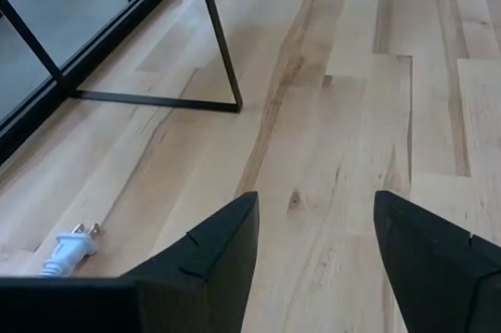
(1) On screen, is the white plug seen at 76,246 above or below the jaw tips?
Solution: In the shot, the white plug seen at 76,246 is below the jaw tips.
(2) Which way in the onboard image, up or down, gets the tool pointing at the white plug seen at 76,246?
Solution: Shift down.
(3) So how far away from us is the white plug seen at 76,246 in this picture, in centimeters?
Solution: Around 23.4 cm.
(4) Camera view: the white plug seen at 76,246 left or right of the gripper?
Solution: Left for the white plug seen at 76,246.
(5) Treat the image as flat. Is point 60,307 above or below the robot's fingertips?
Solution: In the image, point 60,307 is below the robot's fingertips.
